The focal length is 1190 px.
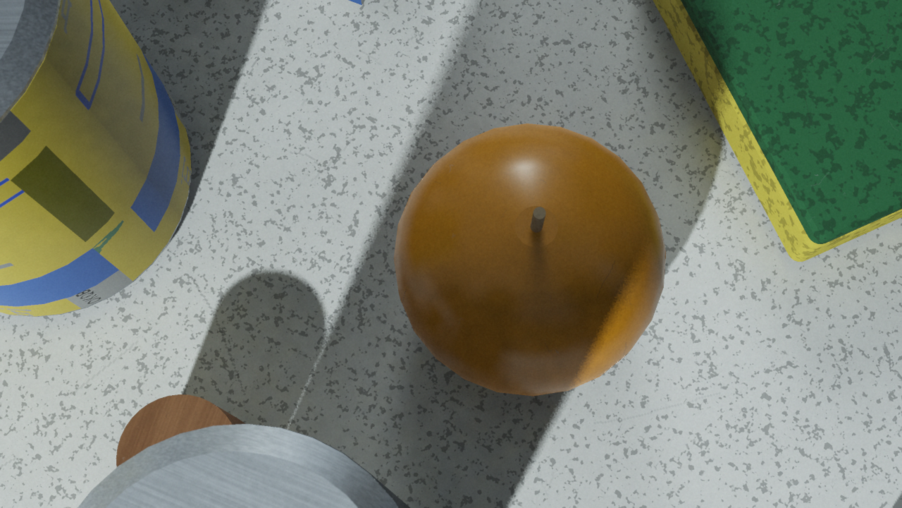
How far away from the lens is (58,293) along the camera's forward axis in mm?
277

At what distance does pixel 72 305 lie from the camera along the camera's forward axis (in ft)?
0.948

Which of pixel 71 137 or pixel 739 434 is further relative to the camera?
pixel 739 434

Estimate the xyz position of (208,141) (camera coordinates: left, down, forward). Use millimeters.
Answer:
(63, -29, 309)

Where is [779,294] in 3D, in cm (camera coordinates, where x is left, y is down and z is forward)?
(-8.3, 1.0, 29.8)

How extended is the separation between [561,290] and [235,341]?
0.094 m

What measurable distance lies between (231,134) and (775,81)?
0.452ft

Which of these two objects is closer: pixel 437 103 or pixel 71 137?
pixel 71 137

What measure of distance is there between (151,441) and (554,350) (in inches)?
3.50

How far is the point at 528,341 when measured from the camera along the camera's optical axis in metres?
0.246

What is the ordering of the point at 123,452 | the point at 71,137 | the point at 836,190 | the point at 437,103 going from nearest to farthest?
the point at 71,137
the point at 123,452
the point at 836,190
the point at 437,103

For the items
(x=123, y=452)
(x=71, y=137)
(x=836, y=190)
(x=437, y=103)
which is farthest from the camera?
(x=437, y=103)

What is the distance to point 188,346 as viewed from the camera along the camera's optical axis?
11.65 inches

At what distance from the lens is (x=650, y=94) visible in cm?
31.1

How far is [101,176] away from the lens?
0.798 ft

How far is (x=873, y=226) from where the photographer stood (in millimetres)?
292

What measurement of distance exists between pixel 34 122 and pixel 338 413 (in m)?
0.114

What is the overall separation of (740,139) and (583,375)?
0.263 feet

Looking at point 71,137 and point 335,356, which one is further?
point 335,356

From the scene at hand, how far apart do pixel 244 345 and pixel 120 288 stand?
1.32 inches

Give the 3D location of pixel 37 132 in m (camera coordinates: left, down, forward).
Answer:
(0.074, -0.022, 0.211)

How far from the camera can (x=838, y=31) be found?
0.946ft

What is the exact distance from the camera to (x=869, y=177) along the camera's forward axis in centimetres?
27.9
